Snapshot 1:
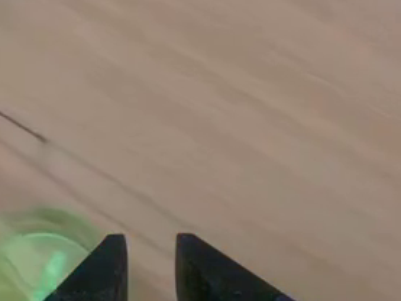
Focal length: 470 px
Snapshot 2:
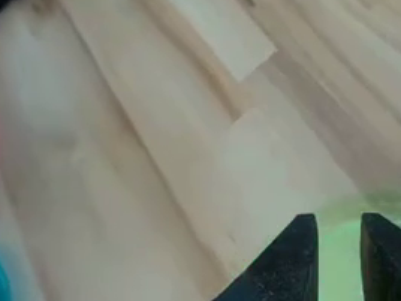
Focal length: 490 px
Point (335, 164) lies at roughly 0.321 metres from the camera.
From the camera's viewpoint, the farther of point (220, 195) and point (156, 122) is point (156, 122).
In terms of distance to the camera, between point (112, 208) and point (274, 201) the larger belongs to point (112, 208).
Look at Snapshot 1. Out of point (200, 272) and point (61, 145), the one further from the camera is point (61, 145).
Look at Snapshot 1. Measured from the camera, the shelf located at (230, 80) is 0.187 metres away.
